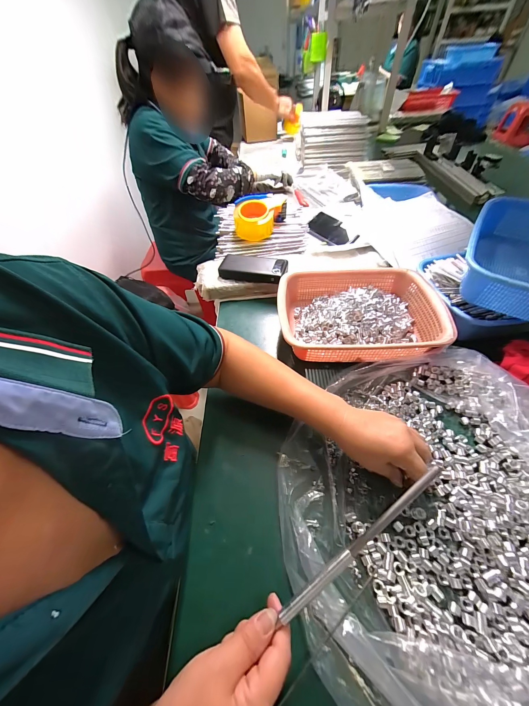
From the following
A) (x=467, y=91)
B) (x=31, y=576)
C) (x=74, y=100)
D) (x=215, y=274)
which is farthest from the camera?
(x=467, y=91)

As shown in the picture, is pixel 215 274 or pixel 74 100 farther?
pixel 74 100

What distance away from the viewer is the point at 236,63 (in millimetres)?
951

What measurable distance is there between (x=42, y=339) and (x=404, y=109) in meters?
2.05

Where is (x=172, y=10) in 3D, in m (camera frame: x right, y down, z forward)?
(-0.220, -0.821, 0.612)

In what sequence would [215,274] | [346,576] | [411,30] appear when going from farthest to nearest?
1. [411,30]
2. [215,274]
3. [346,576]

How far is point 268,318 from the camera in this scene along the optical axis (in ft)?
1.85

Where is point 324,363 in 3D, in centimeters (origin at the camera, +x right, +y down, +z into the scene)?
(11.2, 2.0, 47.5)

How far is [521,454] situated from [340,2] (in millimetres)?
1563

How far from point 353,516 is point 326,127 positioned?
1185mm

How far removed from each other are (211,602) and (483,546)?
319 mm

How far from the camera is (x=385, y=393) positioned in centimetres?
43.1

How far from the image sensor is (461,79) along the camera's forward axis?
1.61 metres

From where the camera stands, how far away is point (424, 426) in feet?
1.29

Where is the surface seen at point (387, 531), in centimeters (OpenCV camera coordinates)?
(15.3, 22.0, 31.6)

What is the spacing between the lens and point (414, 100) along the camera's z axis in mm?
1396

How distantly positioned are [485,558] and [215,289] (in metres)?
0.60

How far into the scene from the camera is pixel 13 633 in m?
0.13

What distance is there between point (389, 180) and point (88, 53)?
987 millimetres

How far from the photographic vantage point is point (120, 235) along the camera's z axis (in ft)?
3.36

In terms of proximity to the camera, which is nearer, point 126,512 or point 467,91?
point 126,512

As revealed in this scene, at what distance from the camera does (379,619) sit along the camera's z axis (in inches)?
10.50
